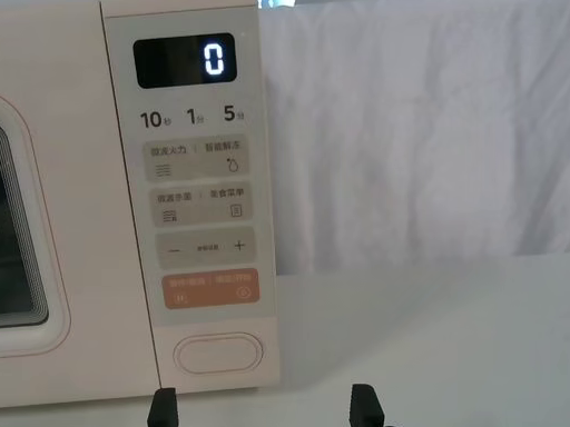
Depth to the control panel at pixel <195, 196>, please. I need it in millimeters. Answer in a sentence.
It's roughly 249mm from the lens.
The button at pixel <217, 353> length, in millimeters? Tell me briefly.
Roughly 57mm at its longest.
Q: distance between the button at pixel <217, 353> and the control panel at pixel <195, 196>, in millimeters? Tell me briefly.
Roughly 103mm in a straight line.
